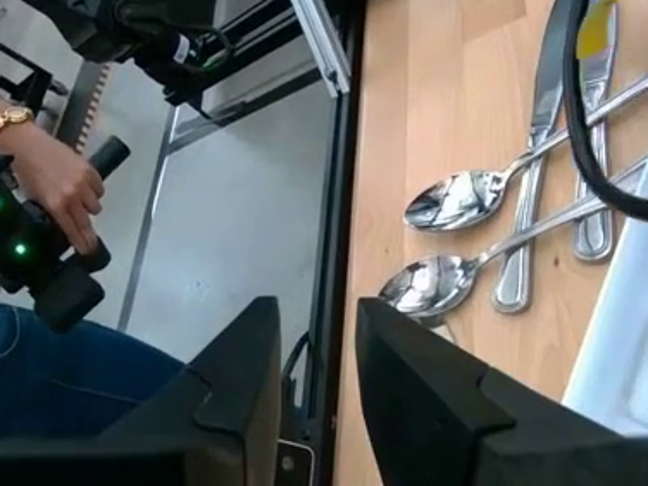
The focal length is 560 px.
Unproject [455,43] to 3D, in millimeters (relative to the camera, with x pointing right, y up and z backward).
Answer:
(99, 152, -437)

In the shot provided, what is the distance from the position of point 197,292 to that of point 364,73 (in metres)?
1.575

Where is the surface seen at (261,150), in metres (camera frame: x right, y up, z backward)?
(-0.233, 0.336, -2.038)

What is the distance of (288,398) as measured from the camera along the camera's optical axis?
1.261 feet

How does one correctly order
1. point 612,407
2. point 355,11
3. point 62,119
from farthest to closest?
point 62,119 > point 355,11 > point 612,407

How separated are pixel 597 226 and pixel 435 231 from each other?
0.092 m

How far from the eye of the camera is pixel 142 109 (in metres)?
2.962

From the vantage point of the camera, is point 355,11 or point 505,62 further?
point 355,11

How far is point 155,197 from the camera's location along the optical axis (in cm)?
244.6

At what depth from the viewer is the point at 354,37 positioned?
0.518 metres

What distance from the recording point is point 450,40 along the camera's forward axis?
0.442 metres

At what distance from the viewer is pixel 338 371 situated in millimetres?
391

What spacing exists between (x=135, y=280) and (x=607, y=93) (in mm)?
2162

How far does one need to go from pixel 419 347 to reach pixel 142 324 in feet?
7.085

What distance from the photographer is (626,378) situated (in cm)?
27.1

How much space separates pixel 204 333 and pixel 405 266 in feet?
5.107

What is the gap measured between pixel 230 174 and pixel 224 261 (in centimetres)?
37.7

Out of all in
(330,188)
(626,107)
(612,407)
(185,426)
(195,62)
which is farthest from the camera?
(195,62)

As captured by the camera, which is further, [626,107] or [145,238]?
[145,238]

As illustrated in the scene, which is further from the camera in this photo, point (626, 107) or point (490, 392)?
point (626, 107)

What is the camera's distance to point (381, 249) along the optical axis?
1.328ft

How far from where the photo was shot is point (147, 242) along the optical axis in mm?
2333

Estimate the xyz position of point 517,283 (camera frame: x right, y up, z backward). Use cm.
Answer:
(10.8, -2.3, -32.9)
